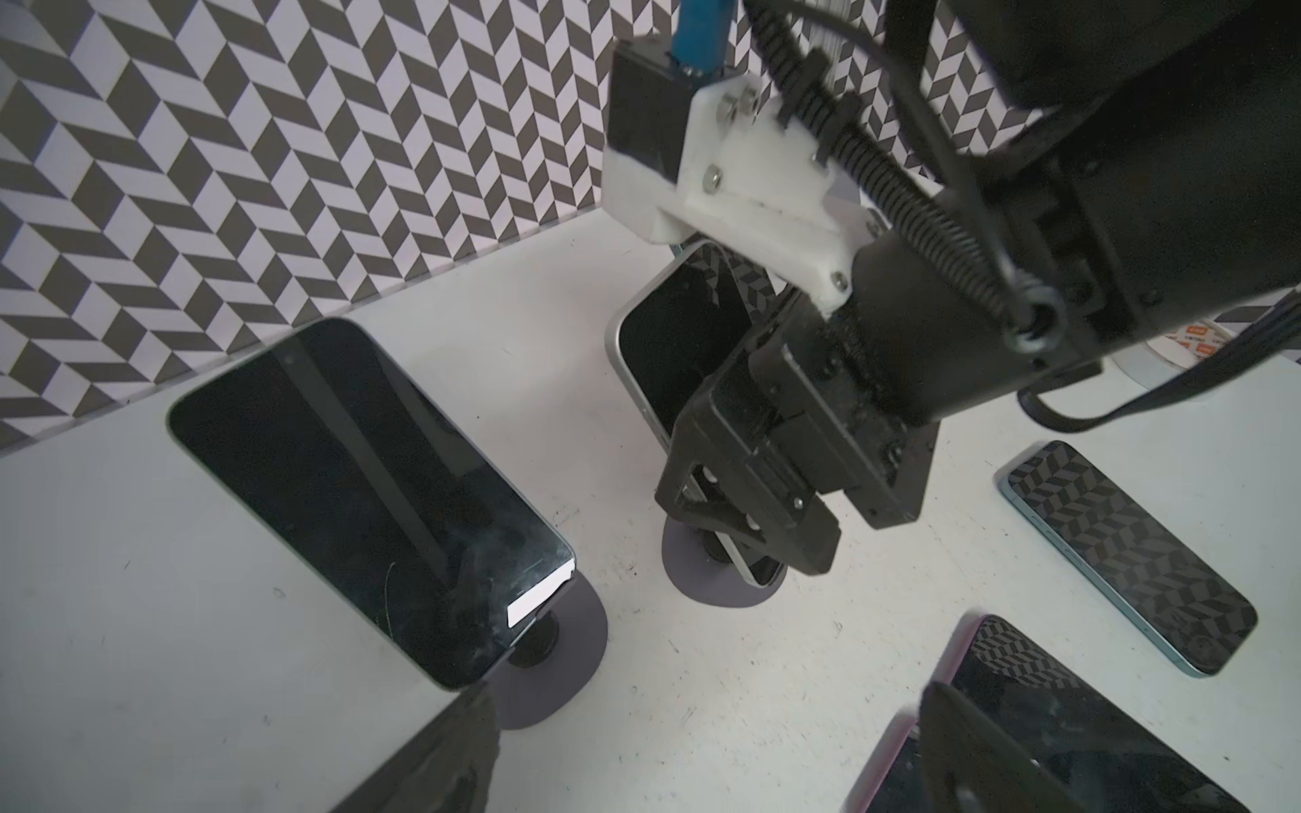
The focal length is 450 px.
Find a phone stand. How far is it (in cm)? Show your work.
Location: (702, 571)
Edge pixels: (661, 546), (768, 597)
Span in pixels = √((768 - 661)² + (597 - 546)²) = 119 px
Real span ≈ 7.2 cm
Distance = focal length × real span / span in pixels = 450 × 7.2 / 119 = 27.2 cm
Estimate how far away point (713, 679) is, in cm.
25.4
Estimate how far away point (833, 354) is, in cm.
13.1
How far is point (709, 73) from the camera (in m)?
0.128
